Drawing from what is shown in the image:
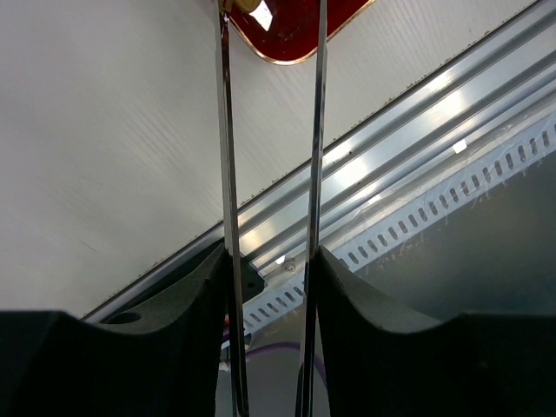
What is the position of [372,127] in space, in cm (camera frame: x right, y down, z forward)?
(7.5, -6.6, 27.2)

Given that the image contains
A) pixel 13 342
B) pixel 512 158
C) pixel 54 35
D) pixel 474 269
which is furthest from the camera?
pixel 474 269

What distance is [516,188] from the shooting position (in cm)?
32.1

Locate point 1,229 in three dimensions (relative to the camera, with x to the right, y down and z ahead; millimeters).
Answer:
(-226, 16, 275)

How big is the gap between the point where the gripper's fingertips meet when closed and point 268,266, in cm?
18.4

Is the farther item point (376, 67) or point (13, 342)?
point (376, 67)

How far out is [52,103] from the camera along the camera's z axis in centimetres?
23.2

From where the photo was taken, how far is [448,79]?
260 mm

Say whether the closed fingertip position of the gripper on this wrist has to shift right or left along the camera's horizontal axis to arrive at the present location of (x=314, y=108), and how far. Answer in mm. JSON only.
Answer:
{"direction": "right", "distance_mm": 30}

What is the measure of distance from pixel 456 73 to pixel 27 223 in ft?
1.18

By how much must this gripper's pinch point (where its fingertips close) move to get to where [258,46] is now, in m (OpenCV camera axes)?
(-0.010, -0.122, 0.066)

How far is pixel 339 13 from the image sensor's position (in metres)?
0.22

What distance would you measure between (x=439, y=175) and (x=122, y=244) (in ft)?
0.94

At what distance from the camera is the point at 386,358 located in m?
0.05

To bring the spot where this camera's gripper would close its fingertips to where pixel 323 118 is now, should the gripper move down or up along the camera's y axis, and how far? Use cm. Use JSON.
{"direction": "up", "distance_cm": 8.8}

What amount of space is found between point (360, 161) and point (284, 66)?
0.326 ft

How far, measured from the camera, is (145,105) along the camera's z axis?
0.24 meters

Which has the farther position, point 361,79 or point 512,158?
point 512,158

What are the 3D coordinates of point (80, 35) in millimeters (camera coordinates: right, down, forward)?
(-126, -111, 214)

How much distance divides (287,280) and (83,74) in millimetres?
241

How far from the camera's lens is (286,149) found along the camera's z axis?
10.72 inches

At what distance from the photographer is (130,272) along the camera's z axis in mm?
313

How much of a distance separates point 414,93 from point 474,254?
195mm

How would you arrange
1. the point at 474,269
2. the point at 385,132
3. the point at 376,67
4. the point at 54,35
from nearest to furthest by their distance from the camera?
the point at 54,35 < the point at 376,67 < the point at 385,132 < the point at 474,269

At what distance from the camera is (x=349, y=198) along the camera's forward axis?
303 mm

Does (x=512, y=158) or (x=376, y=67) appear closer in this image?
(x=376, y=67)

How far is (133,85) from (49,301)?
8.84 inches
